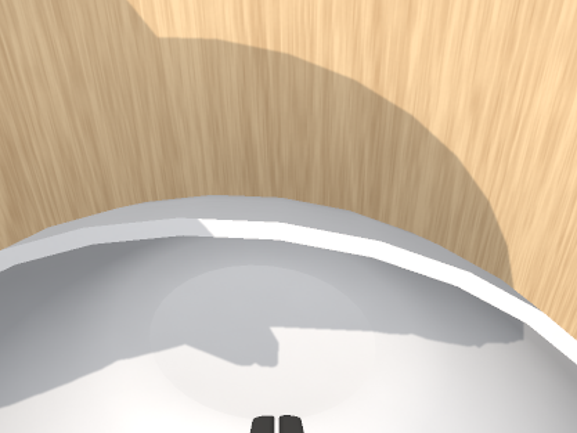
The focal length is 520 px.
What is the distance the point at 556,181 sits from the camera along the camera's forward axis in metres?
0.122

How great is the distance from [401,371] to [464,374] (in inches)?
0.79

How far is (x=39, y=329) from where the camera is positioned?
132 millimetres

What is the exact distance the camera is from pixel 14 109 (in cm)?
11.7

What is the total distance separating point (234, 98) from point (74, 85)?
35mm

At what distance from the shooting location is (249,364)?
0.158 m

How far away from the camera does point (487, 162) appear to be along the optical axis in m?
0.120

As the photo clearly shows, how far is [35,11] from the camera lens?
0.105 m

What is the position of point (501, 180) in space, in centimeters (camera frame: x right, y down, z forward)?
(5.0, -0.8, 12.3)

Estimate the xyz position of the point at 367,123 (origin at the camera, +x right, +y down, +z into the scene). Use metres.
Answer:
(0.018, -0.021, 0.116)

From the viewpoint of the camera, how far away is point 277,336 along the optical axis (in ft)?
0.493

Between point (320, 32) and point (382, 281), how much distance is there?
6.3 centimetres

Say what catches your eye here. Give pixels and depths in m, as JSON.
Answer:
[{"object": "bowl", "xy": [223, 343], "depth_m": 0.153}]

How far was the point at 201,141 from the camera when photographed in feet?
0.394
